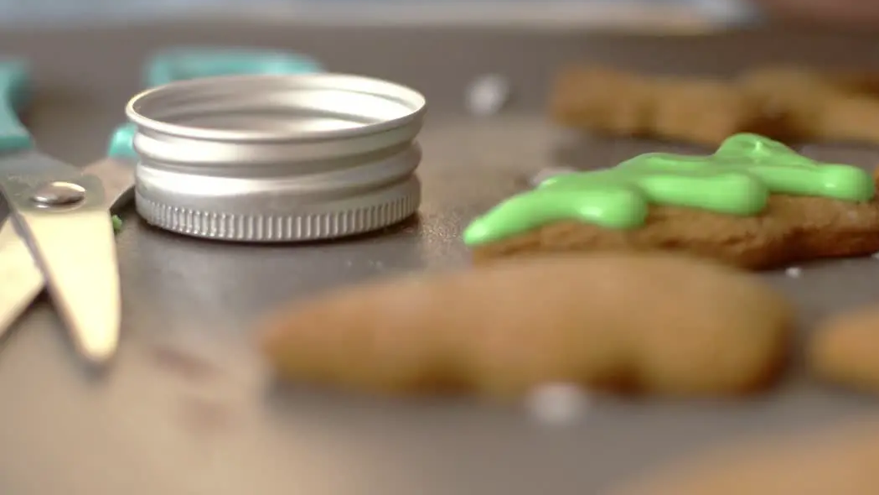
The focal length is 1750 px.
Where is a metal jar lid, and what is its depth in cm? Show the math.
Position in the image: (276, 155)
Endpoints: (140, 158), (418, 153)
Apparent size = sqrt((418 - 140)^2 + (158 - 153)^2) = 278 px
True size ≈ 4.9 cm
Distance = focal length * true size / apparent size = 1750 * 4.9 / 278 = 30.8 cm
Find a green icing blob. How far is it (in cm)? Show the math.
Position in the image: (674, 185)
Endpoints: (466, 231), (861, 169)
Apparent size = sqrt((861 - 466)^2 + (231 - 169)^2) = 400 px
True size ≈ 6.7 cm
Distance = focal length * true size / apparent size = 1750 * 6.7 / 400 = 29.3 cm
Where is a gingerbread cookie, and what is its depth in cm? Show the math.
Position in the image: (539, 331)
Endpoints: (260, 341), (788, 323)
Apparent size = sqrt((788 - 260)^2 + (341 - 323)^2) = 528 px
True size ≈ 7.4 cm
Distance = focal length * true size / apparent size = 1750 * 7.4 / 528 = 24.5 cm
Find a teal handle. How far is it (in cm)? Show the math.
Position in the image: (223, 64)
Endpoints: (146, 66), (317, 62)
Apparent size = sqrt((317 - 146)^2 + (66 - 62)^2) = 171 px
True size ≈ 4.0 cm
Distance = focal length * true size / apparent size = 1750 * 4.0 / 171 = 40.9 cm
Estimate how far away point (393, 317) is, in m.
0.246
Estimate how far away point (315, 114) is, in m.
0.343
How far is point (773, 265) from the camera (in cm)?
29.1
